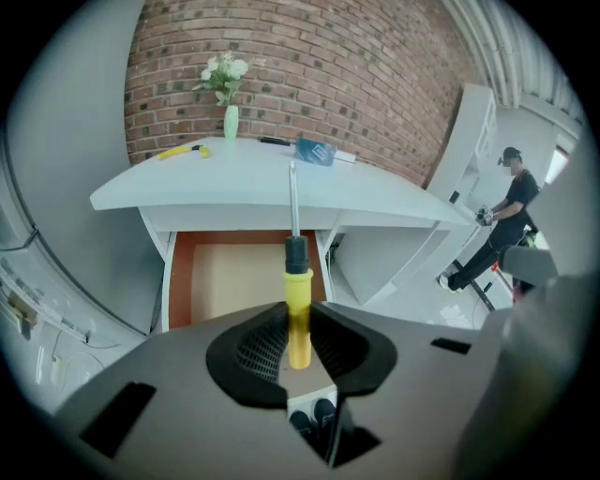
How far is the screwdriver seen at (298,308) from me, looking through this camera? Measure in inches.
4.0 inches
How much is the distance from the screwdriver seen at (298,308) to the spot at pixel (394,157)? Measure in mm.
1162 millimetres
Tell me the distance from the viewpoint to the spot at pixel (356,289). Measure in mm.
878 millimetres
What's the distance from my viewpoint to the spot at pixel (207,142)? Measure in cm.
32.6 centimetres
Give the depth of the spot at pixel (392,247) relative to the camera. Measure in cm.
64.9 centimetres
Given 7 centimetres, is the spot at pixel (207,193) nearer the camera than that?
no
